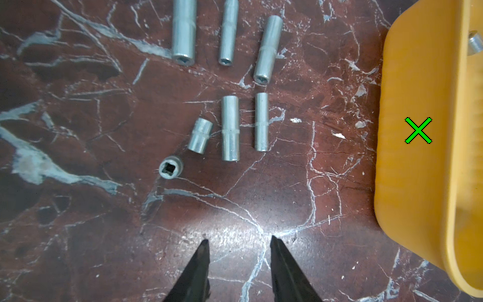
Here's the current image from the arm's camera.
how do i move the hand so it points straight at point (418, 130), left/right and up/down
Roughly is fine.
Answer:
Right by 0.14 meters and up by 0.04 meters.
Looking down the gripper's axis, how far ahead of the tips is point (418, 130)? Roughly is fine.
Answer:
0.06 meters.
